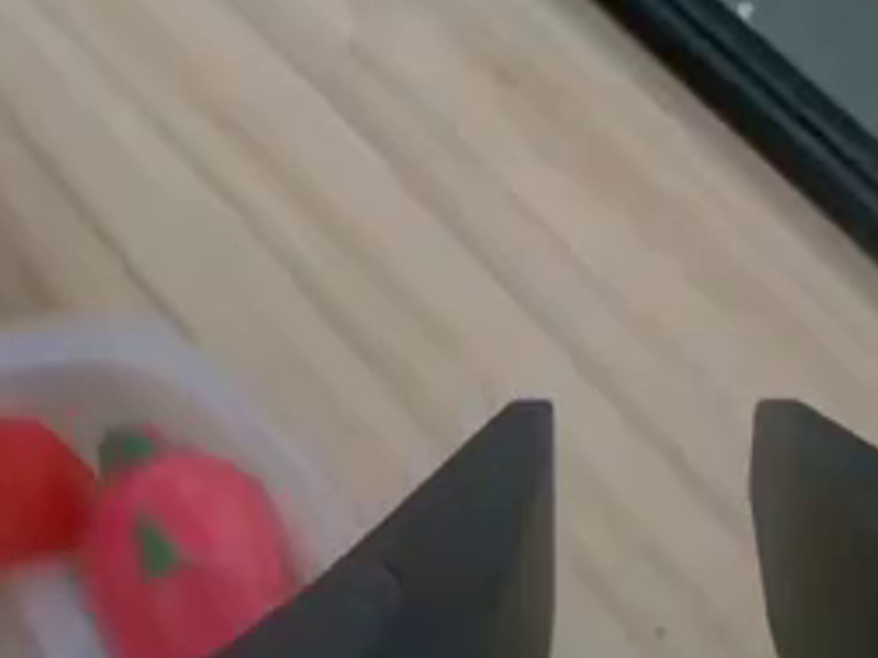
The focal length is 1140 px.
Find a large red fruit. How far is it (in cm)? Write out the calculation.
Position in the image: (187, 551)
Endpoints: (89, 584), (264, 496)
Span in pixels = √((264 - 89)² + (584 - 496)²) = 196 px
True span ≈ 4.3 cm
Depth = focal length × true span / span in pixels = 1140 × 4.3 / 196 = 25.0 cm
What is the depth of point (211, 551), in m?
0.26
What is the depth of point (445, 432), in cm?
35.2
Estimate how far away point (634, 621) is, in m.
0.34
